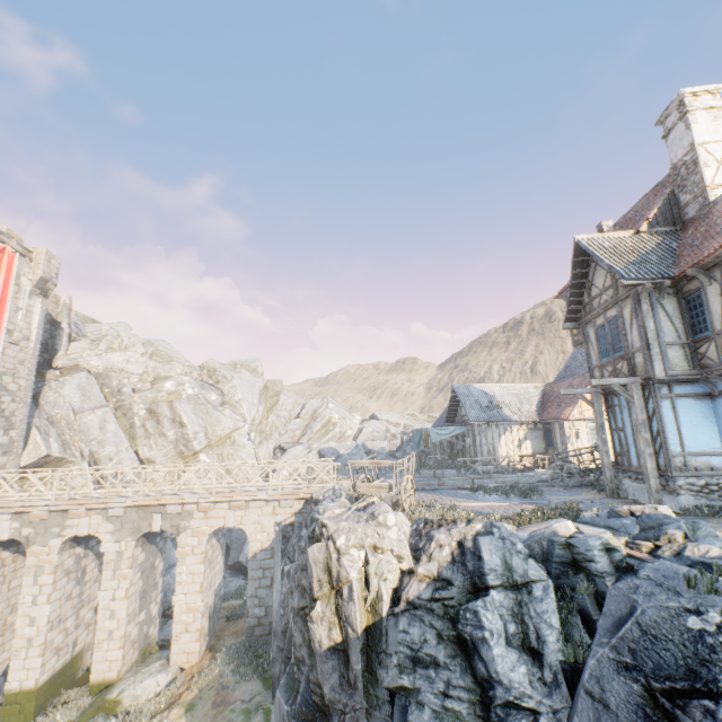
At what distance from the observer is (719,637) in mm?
4715

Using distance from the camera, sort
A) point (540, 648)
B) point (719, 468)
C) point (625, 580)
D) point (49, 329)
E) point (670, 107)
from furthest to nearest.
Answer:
point (49, 329) → point (670, 107) → point (719, 468) → point (540, 648) → point (625, 580)

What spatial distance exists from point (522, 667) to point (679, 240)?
48.4 feet

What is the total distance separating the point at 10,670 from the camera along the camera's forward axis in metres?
14.2

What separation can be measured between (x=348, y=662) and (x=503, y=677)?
3.53 m

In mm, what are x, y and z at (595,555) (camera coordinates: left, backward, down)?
(-4534, -6992, 3769)

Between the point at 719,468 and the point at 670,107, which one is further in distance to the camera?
the point at 670,107

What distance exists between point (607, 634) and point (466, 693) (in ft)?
8.33

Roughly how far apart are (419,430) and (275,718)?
64.3 ft

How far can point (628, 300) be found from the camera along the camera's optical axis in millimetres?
12242

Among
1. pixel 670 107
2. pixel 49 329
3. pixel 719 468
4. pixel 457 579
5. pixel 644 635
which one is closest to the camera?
pixel 644 635

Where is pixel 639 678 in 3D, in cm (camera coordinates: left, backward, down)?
(-383, -498, 438)

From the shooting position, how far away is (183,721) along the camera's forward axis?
39.4ft

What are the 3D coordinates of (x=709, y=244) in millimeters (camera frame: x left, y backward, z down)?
(-9995, -10367, -3353)

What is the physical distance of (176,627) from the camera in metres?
15.2

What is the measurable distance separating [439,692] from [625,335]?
12.0m

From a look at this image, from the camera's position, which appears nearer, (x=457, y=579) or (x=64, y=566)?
(x=457, y=579)

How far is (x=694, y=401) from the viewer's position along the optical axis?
11.3 metres

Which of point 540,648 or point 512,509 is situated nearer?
point 540,648

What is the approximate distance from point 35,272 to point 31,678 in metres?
21.1

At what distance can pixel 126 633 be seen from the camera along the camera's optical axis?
15.2m

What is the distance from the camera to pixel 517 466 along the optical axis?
992 inches

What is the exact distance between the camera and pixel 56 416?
83.9ft
